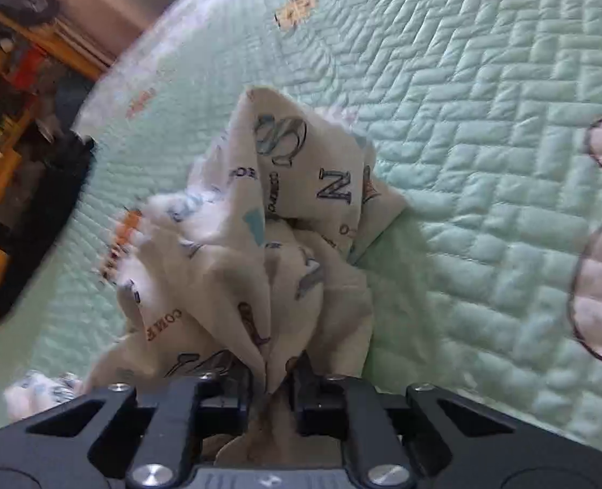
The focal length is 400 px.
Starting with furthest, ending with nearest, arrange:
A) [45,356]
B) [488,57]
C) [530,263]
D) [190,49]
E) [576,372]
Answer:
[190,49] > [45,356] > [488,57] > [530,263] > [576,372]

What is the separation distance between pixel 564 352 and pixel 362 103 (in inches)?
7.90

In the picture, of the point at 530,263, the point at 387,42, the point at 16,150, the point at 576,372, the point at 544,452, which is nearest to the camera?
the point at 544,452

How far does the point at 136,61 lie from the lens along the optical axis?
1119 millimetres

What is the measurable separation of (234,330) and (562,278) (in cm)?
11.9

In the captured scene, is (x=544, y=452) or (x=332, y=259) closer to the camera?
(x=544, y=452)

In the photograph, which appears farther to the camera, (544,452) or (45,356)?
(45,356)

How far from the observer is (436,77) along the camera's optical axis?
0.735 ft

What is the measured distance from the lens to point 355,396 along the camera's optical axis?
8.6cm

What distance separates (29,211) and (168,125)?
13.48 inches

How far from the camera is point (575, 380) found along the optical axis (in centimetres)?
10.7

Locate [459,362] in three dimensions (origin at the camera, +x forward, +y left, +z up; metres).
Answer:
(0.139, -0.061, -0.044)

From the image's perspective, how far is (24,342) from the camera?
52.3cm

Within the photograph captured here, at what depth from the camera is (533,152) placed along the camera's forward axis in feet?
0.521

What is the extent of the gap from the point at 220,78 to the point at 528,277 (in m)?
0.440

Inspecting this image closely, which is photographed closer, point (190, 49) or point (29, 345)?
point (29, 345)

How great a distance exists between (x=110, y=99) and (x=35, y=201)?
1.892 ft

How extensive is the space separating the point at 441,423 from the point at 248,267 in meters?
0.065

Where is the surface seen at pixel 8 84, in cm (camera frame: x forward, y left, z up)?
(175.6, 168.6, 97.8)

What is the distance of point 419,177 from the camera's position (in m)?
0.196

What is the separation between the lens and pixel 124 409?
2.95 inches

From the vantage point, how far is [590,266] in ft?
0.396

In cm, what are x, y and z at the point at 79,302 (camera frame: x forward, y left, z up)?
(41.6, 25.8, -6.7)
